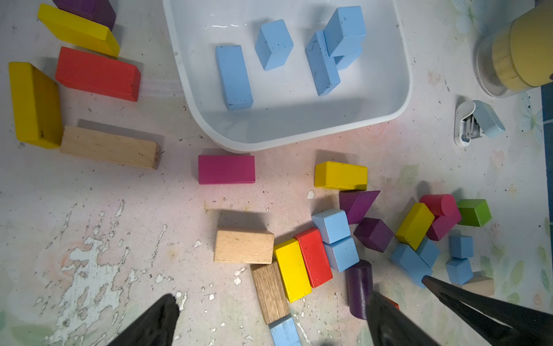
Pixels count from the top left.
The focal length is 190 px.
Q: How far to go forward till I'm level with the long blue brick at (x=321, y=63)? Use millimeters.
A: 208 millimeters
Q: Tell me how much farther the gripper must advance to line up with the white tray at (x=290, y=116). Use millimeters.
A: 190 millimeters
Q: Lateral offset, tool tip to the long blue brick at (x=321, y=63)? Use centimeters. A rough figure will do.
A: Right by 6 centimeters
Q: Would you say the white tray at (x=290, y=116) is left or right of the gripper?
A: Right
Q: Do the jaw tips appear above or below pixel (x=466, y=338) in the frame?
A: Above
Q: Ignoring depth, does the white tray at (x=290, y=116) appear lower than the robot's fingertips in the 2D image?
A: No
